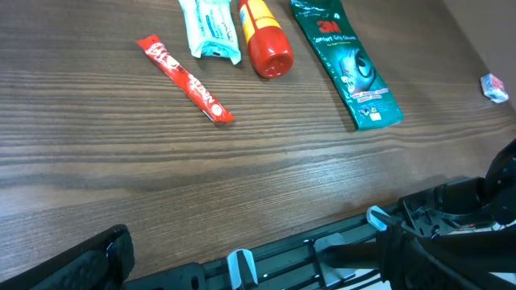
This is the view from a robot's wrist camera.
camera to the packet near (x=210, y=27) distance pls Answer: 357 mm
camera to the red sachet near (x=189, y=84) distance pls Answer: 330 mm
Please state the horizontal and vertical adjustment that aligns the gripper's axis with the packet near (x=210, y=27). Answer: 66 mm to the left, then 60 mm up
